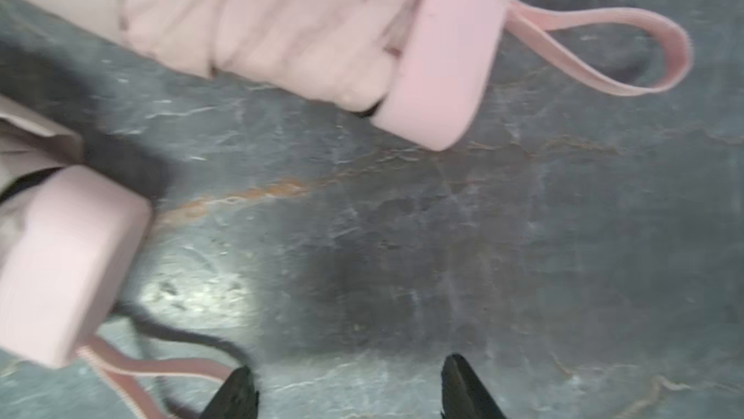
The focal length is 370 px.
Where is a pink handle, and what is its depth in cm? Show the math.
Position in the image: (529, 22)
Endpoints: (526, 44), (692, 56)
Apparent size = √((692 − 526)² + (56 − 44)²) = 166 px
Physical size ≈ 5.5 cm
Distance from the camera = focal length × physical size / apparent size = 370 × 5.5 / 166 = 12.3 cm
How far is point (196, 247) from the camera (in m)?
0.128
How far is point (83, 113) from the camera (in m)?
0.121
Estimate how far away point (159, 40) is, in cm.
9.0
